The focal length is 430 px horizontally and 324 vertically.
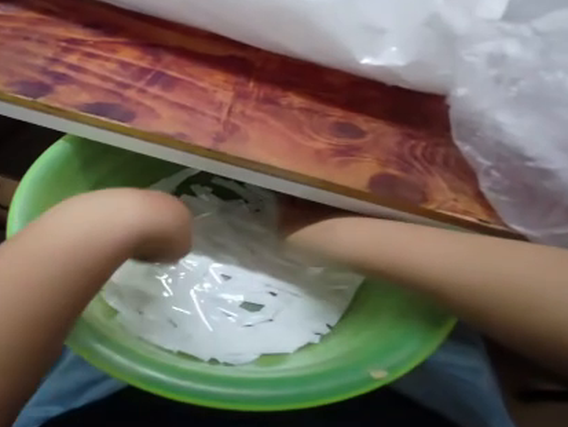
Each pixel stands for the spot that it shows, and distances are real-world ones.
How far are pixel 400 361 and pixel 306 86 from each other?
28.4cm

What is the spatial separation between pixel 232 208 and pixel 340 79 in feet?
0.68

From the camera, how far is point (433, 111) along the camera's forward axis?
0.39 metres

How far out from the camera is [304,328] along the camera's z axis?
0.41 m

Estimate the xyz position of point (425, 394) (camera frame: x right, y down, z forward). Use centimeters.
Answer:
(10.6, 18.3, 38.8)

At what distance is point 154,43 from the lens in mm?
368

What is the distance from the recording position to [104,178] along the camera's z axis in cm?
39.5

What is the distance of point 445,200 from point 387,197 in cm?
4.3

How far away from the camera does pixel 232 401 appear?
26.3 centimetres

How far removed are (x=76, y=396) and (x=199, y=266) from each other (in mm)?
167

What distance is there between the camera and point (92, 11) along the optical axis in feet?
1.23

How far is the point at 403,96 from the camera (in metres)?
0.39

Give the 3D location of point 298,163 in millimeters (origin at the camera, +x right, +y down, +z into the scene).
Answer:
(10, -51, 326)

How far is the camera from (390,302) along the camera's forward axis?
15.68 inches

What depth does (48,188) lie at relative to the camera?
1.039ft

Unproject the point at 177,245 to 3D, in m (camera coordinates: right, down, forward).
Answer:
(-0.067, 0.025, 0.270)
